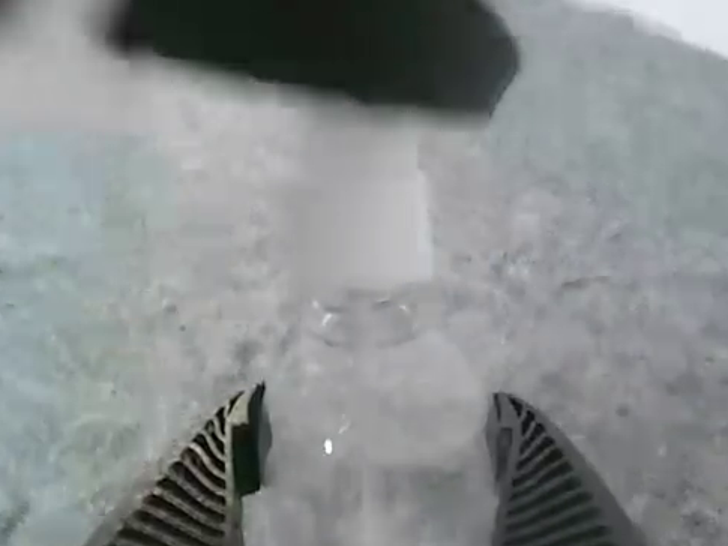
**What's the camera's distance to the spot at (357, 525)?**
Around 19.7 centimetres.

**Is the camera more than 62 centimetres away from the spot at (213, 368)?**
No.

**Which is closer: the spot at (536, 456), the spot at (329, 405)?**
The spot at (536, 456).

